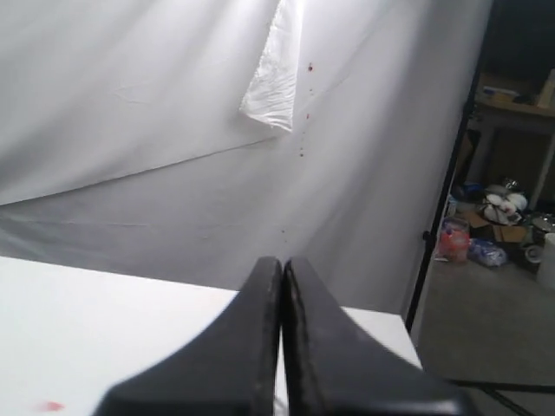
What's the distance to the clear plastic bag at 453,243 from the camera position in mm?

2974 mm.

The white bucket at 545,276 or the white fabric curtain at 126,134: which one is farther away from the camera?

The white bucket.

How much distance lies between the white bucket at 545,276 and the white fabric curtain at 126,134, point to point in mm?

2873 mm.

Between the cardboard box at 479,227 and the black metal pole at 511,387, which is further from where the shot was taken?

The cardboard box.

